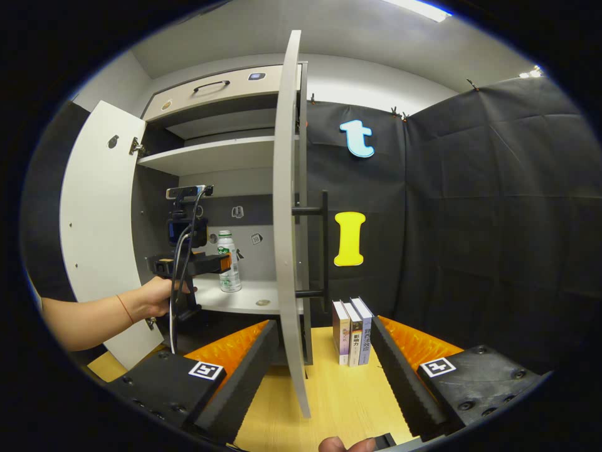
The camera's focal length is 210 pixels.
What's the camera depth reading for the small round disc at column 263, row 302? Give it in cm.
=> 48.4 cm.
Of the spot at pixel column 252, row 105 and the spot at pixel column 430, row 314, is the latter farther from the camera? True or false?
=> True.
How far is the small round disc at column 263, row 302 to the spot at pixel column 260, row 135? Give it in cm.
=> 64.8 cm.
